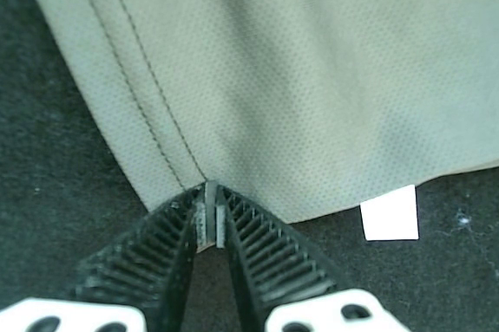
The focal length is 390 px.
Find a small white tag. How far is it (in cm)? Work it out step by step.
Pixel: (389, 215)
Edges: (362, 215), (416, 211)
Size in pixels = sqrt((416 - 362)^2 + (215 - 211)^2) = 54 px
True size ≈ 2.1 cm
Distance = focal length * true size / size in pixels = 390 * 2.1 / 54 = 15.2 cm
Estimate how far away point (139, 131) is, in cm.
13.9
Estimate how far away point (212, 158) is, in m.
0.145
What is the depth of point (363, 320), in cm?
8.6
